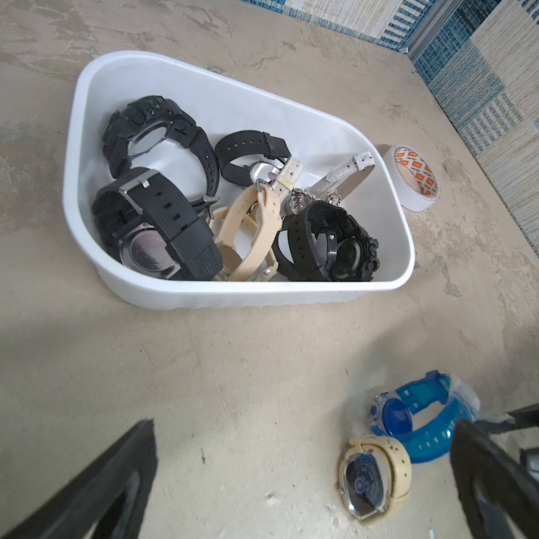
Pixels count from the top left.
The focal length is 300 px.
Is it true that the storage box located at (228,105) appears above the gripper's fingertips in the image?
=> Yes.
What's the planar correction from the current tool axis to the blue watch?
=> Move 3.1 in right and 3.9 in down.
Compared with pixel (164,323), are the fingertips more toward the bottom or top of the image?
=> The fingertips are closer to the bottom edge than pixel (164,323).
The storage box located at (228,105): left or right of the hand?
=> left
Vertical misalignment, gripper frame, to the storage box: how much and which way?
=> 3.3 in up in the wrist view.
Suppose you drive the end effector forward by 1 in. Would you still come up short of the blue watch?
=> Yes
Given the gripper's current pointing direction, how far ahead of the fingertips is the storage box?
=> Still 8.2 in.
